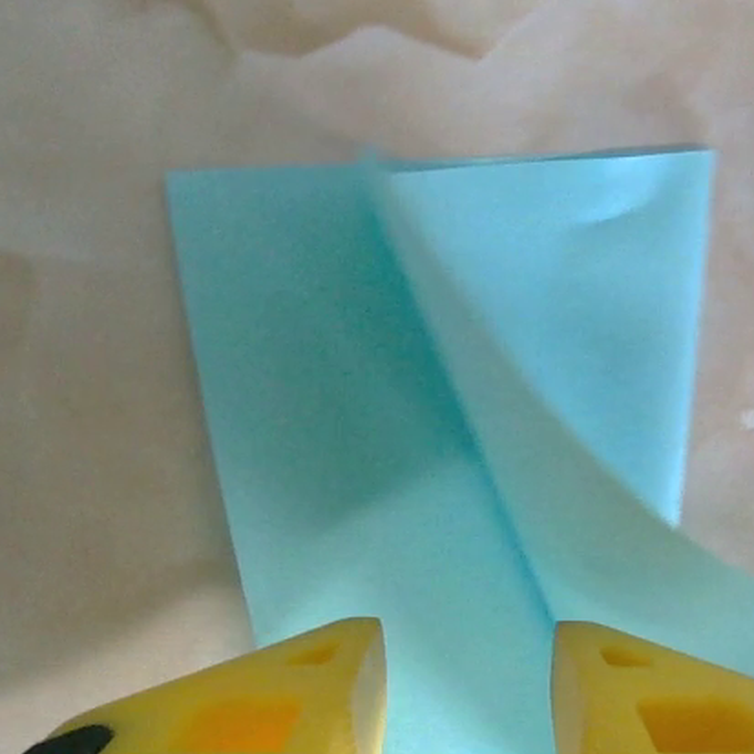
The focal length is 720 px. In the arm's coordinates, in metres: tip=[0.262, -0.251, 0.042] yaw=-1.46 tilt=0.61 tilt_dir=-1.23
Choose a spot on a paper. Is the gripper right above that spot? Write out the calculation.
Paper: at (331, 276)
Where the gripper would land: (368, 557)
Gap right in the image ≈ -0.003 m
Gap up in the image ≈ 0.046 m
Image right, in the arm's axes = (cos(yaw), sin(yaw)) = (cos(-1.46), sin(-1.46)) = (0.111, -0.994)
Image up, in the arm's axes = (-sin(yaw), cos(yaw)) = (0.994, 0.111)
Move = gap right * image right + gap up * image up = -0.003 * (0.111, -0.994) + 0.046 * (0.994, 0.111) = (0.045, 0.008) m
Target = tip + move = (0.262, -0.251) + (0.045, 0.008) = (0.307, -0.243) m
Length of the move = sqrt(0.045^2 + 0.008^2) = 0.046 m
Lined up (within 0.02 m)? 0.046 >= 0.02, so no
